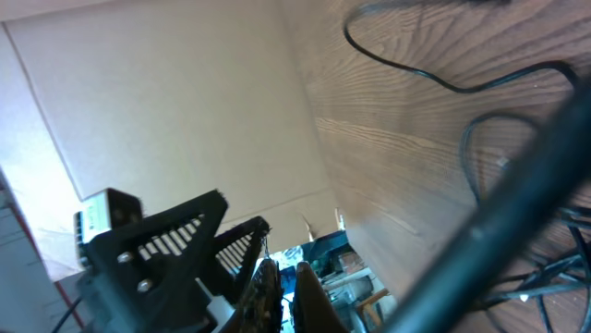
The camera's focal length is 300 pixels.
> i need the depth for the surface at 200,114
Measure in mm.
Looks like 824 millimeters.
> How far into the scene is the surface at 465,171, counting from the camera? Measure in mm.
The camera is 317 millimeters from the surface at 465,171.
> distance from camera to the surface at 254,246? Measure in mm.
Looks like 265 millimeters.
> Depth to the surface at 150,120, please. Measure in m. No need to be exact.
I'd estimate 0.80 meters.
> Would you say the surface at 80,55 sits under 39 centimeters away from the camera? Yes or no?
no
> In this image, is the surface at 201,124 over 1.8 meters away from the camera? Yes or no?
no
